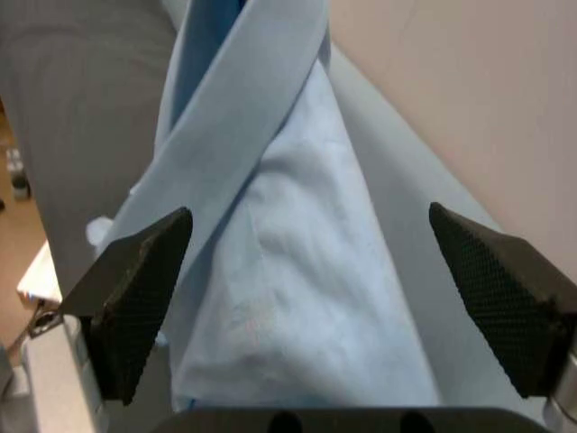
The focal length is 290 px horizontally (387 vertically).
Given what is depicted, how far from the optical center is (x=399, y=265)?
71.4 centimetres

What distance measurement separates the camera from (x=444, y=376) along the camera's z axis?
2.229ft

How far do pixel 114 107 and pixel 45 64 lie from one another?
21.8cm

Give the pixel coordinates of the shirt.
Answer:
[288, 298]

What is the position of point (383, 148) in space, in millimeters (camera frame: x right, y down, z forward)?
(234, -122, 700)

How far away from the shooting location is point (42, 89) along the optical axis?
0.80m

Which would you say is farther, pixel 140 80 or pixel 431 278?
pixel 140 80

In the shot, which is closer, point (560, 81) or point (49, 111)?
point (560, 81)

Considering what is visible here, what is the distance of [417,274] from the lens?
0.69 metres

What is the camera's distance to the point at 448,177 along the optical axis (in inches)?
26.34

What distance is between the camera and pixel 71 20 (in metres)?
0.99

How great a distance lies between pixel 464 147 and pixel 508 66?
0.14 m

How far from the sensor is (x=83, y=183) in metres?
0.71

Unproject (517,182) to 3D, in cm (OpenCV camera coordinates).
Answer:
(48.8, -5.3, 61.2)

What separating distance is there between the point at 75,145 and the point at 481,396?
1.05 m

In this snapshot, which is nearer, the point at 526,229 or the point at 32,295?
the point at 526,229

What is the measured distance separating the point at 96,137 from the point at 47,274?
1.423 ft

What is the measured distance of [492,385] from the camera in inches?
23.33
